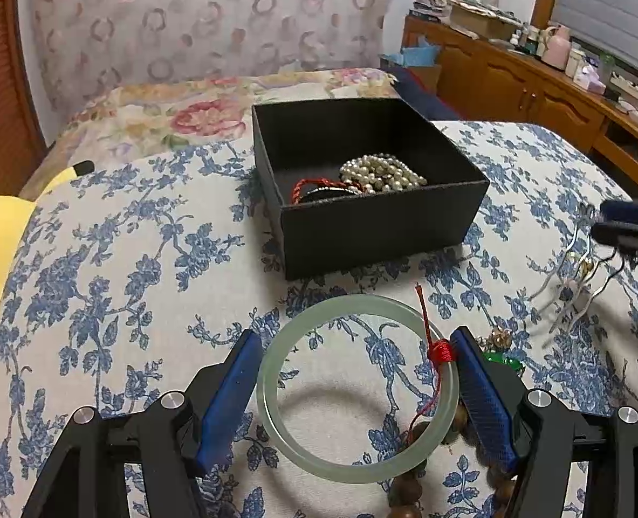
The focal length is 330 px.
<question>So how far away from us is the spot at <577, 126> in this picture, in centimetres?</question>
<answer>97.3 centimetres</answer>
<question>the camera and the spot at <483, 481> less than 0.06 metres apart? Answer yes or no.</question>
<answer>no</answer>
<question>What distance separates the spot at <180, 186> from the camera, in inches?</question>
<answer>10.0 inches</answer>
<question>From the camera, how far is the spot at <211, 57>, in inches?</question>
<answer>64.8 inches</answer>
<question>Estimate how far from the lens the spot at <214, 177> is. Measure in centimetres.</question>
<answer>26.3 centimetres</answer>
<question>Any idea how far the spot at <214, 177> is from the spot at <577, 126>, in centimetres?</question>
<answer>142.1 centimetres</answer>
